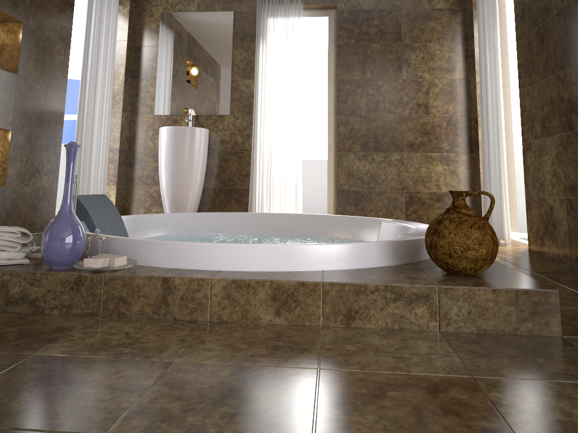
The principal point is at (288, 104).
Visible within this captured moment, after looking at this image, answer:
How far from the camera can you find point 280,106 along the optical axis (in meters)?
4.79

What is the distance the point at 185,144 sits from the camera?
4.38 meters

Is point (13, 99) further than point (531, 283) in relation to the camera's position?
Yes

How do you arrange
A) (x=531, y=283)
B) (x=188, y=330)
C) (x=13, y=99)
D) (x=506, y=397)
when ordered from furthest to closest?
(x=13, y=99) → (x=531, y=283) → (x=188, y=330) → (x=506, y=397)

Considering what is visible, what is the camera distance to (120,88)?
4761 mm

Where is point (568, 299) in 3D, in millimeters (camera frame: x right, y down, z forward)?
(1034, 724, 1808)

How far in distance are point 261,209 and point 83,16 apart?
2.59m

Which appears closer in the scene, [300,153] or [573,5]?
[573,5]

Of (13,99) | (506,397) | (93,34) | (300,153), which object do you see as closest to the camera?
(506,397)

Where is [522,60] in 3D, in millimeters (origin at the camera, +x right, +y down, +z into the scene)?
(1616, -304, 3377)

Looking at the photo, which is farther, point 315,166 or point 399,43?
point 315,166

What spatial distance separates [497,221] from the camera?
12.2 ft

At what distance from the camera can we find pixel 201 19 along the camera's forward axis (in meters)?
5.01

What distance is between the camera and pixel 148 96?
4935 millimetres

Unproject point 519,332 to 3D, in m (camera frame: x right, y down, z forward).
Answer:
(0.64, 0.64, 1.37)

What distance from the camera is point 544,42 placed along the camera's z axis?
3.02 meters

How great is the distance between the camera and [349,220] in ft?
10.2

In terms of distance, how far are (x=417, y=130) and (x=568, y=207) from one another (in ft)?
6.49

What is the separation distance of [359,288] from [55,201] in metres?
2.91

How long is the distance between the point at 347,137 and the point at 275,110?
0.74 metres

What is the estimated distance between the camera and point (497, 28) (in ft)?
12.6

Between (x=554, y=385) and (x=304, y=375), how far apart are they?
0.52 m

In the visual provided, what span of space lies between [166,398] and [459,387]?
586mm
